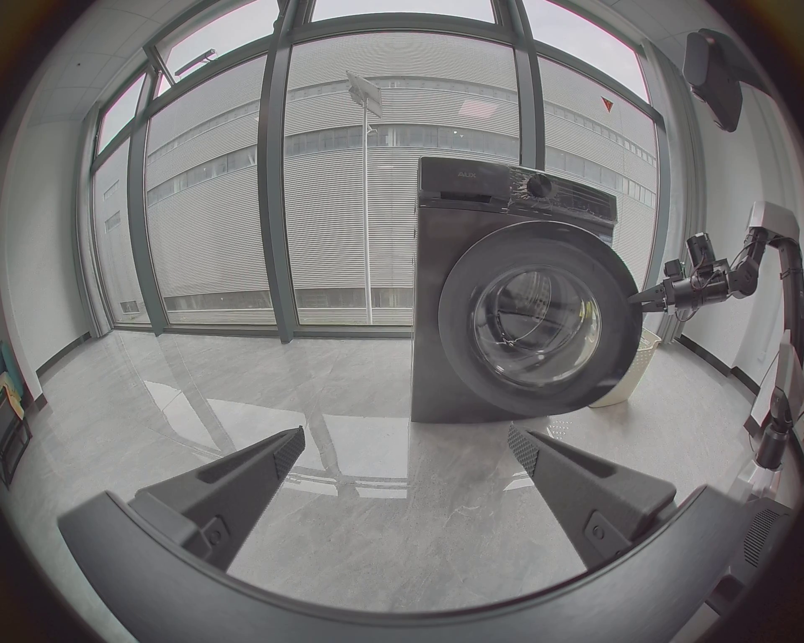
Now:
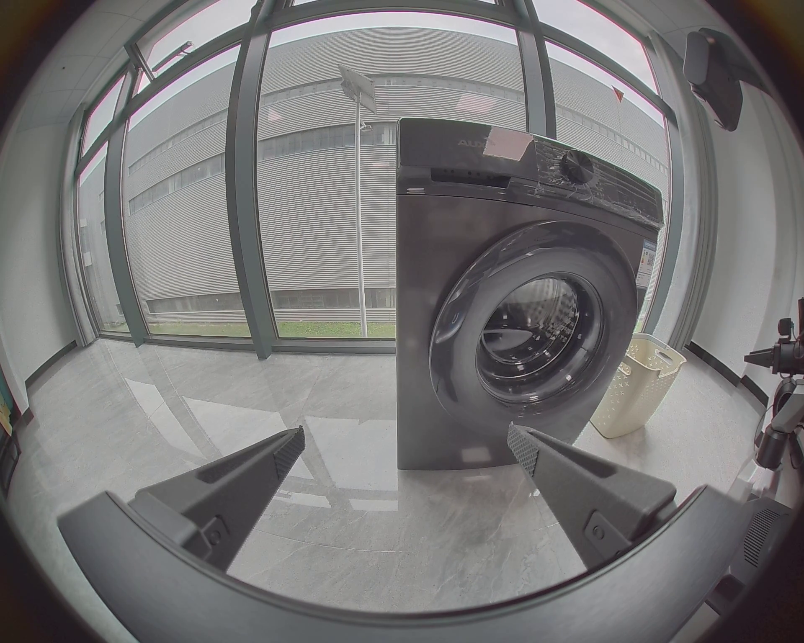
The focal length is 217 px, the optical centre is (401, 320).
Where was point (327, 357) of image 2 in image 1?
[344, 340]
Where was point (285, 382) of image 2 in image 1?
[308, 360]
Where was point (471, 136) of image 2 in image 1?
[466, 169]
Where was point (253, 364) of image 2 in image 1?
[276, 348]
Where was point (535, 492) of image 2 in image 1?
hidden
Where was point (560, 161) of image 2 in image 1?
[527, 182]
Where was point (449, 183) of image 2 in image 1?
[452, 201]
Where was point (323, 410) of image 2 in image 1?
[345, 381]
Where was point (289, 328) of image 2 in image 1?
[309, 315]
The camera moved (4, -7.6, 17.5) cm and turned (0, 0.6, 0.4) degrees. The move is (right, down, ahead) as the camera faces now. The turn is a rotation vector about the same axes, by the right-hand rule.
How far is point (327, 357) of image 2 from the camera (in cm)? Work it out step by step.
Same point in image 1: (344, 340)
Lens distortion: small
Without the rotation = (344, 340) rotated by (0, -0.6, -0.4) degrees = (342, 340)
Parallax in y = 340 - 357 = -17 px
Pixels from centre = 340 - 320 = 20 px
Depth = (focal length · move down - pixels from centre · move ahead) / parallax = (217 · (-7.6) - 20 · 17.5) / (-17) = (-1649.2 - 350) / (-17) = -1999.2 / (-17) = 117.6 cm
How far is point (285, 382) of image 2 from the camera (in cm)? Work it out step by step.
Same point in image 1: (308, 360)
Lens distortion: too large to triangulate
Depth by eye ≈ 95.6 cm
